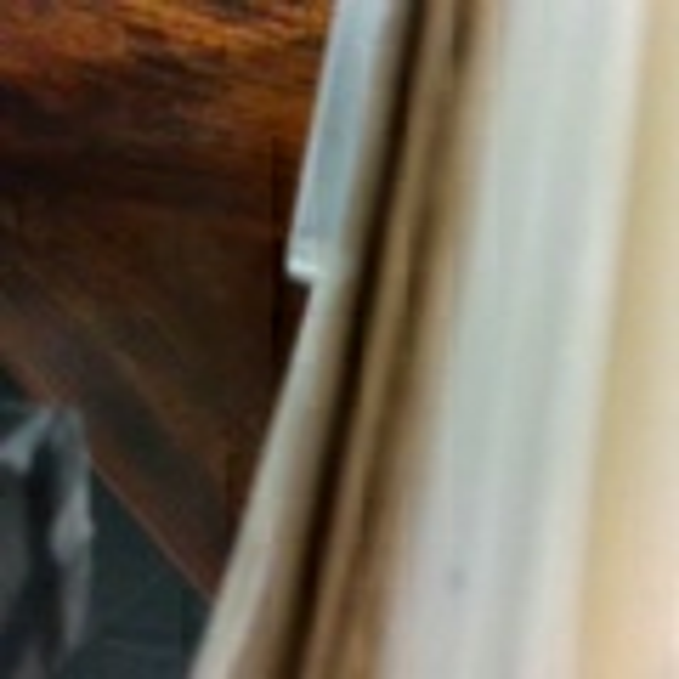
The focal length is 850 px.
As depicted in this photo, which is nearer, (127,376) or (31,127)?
(31,127)

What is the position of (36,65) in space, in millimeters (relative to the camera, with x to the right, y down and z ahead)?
(-94, -86, 247)

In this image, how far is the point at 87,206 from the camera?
1.094 feet

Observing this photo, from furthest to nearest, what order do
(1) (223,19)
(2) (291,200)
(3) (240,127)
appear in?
(2) (291,200), (3) (240,127), (1) (223,19)

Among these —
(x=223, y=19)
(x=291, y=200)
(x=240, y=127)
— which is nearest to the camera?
(x=223, y=19)

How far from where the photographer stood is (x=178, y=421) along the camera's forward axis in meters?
0.330

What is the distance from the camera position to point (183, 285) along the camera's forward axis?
1.119 feet

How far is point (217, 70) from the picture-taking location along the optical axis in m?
0.246

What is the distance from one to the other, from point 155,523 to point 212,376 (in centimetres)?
6.0

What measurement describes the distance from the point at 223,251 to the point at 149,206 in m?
0.033

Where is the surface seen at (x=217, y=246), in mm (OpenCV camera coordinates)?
(-61, -49, 348)

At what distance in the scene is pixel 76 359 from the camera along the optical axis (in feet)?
1.064

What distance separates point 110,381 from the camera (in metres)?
0.326

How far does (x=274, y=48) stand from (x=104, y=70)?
0.168ft

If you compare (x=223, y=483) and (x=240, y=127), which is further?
(x=223, y=483)

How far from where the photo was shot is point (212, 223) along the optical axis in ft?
1.137

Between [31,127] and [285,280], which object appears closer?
[31,127]

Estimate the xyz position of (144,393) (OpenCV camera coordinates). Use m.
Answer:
(-0.085, 0.010, 0.329)

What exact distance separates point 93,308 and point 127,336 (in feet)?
0.054

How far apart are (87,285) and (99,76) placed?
100 mm

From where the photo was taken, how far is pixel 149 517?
1.053 feet

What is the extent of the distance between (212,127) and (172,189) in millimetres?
51

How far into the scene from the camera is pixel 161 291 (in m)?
0.338
